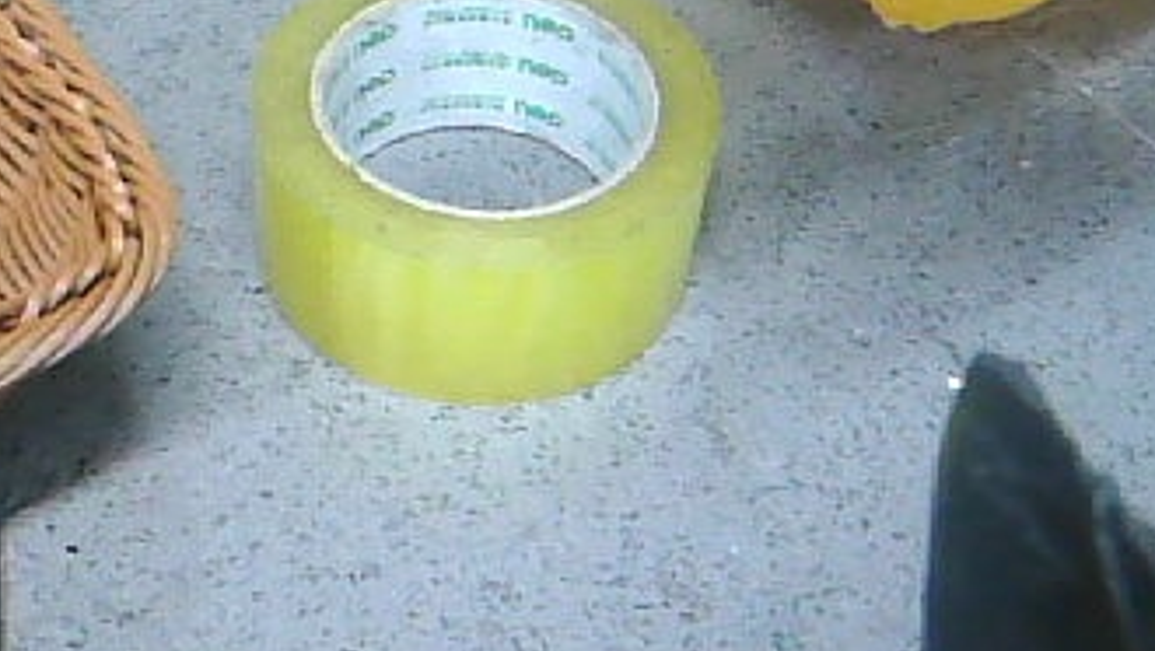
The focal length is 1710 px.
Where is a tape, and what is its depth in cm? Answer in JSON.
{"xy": [446, 299], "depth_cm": 37.1}
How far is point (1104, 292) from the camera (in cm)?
43.2
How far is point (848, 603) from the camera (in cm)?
36.4
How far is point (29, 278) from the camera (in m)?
0.373
